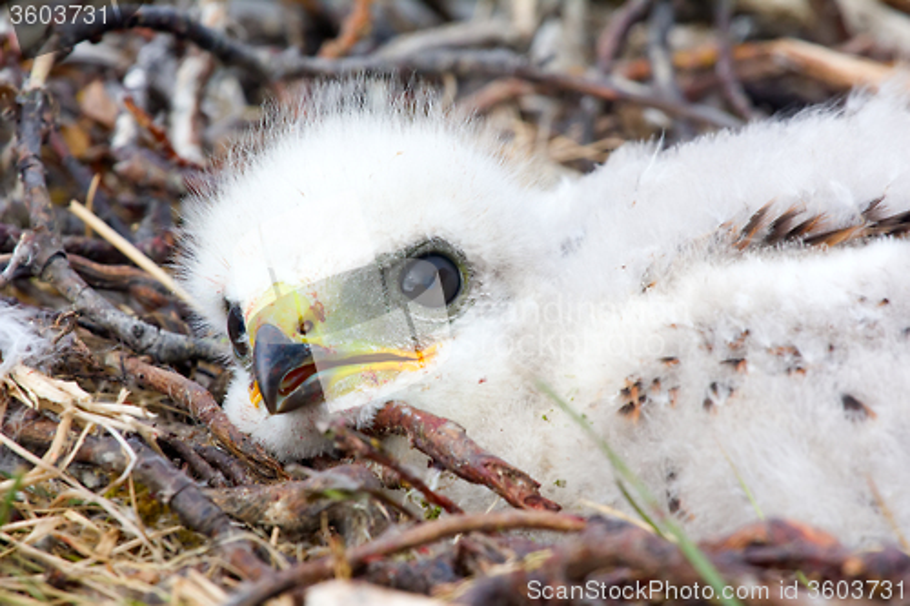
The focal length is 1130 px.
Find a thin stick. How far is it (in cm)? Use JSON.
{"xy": [128, 250], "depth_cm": 31.1}
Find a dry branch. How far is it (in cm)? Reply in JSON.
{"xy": [197, 410], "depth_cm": 26.0}
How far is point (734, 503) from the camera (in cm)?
21.5
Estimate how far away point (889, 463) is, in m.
0.21
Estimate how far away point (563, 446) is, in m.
0.23
